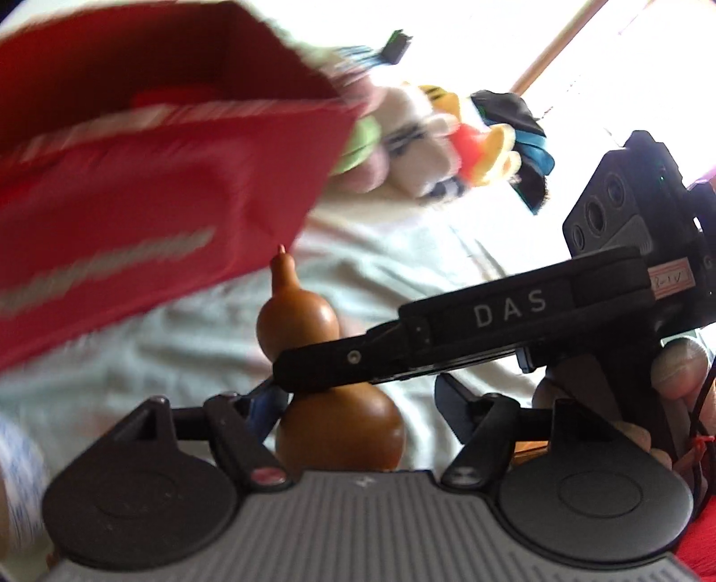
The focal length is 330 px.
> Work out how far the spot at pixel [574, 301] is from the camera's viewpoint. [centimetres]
The camera is 7.8 cm from the spot at pixel [574, 301].
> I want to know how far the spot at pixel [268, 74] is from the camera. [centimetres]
The depth is 17.4 cm.
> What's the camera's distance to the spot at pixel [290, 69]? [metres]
The depth is 0.157 m.
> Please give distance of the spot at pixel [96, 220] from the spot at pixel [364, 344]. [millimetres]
Close to 111 mm.
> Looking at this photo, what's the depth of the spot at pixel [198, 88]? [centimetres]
Maybe 21.9 cm.
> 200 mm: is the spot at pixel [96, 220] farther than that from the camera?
No.
